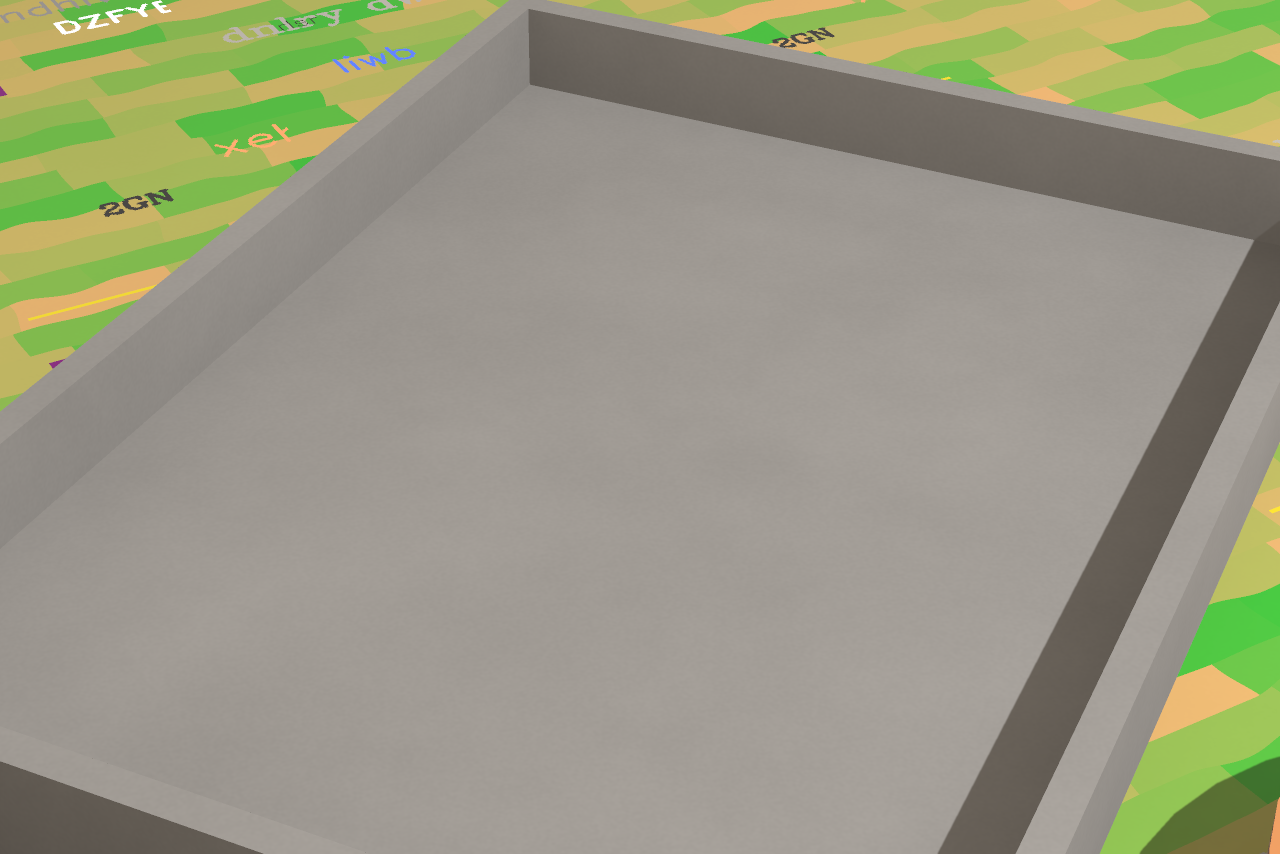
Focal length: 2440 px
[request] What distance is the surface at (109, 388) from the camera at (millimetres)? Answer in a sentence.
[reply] The picture puts the surface at (109, 388) at a depth of 411 millimeters.
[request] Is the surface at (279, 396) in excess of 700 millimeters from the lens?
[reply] No.
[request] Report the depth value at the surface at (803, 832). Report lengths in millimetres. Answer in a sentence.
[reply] From where the picture was taken, the surface at (803, 832) is about 340 millimeters away.
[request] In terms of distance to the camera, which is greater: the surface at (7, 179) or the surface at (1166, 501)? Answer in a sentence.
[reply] Of the surface at (7, 179) and the surface at (1166, 501), the one with the larger depth is the surface at (7, 179).
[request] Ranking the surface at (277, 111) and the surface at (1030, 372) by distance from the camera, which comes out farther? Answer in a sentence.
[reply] Looking at the surface at (277, 111) and the surface at (1030, 372), the one further back is the surface at (277, 111).
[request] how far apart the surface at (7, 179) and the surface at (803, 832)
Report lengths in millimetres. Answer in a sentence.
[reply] distance from the surface at (7, 179) to the surface at (803, 832) is roughly 248 millimeters
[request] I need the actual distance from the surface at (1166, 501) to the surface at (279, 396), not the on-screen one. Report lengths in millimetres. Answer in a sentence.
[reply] The straight-line distance between the surface at (1166, 501) and the surface at (279, 396) is 154 millimeters.
